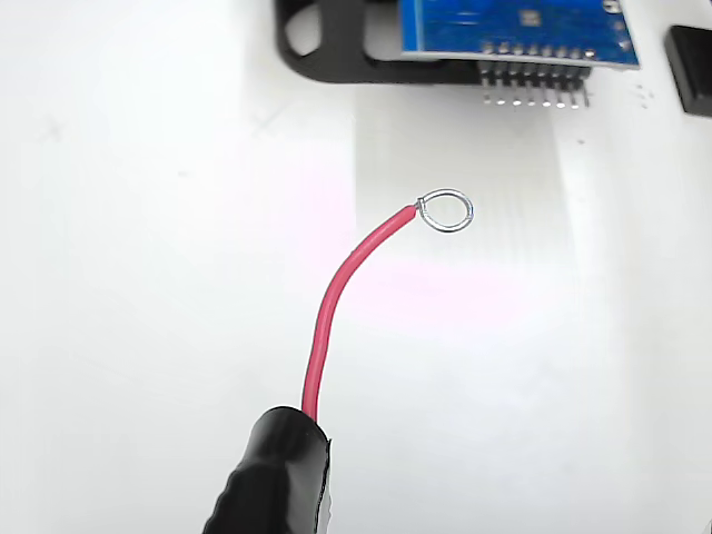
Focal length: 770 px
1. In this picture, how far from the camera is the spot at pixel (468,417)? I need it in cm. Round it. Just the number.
26
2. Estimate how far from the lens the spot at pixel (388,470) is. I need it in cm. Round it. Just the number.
26
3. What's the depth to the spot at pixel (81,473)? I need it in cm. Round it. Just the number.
26
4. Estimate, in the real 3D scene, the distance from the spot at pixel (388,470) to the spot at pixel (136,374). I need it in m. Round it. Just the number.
0.10
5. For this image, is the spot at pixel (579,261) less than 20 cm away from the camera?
nope
